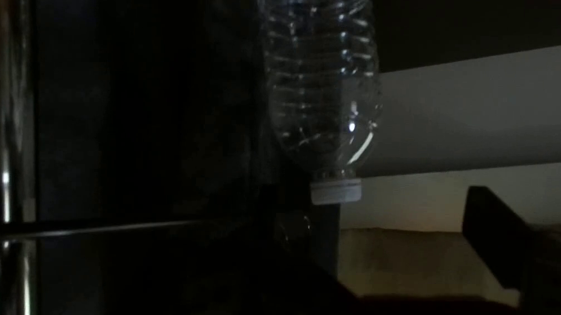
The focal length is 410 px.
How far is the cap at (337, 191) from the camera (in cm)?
21.7
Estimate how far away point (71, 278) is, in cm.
28.7
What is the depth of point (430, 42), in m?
0.526
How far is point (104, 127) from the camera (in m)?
0.305
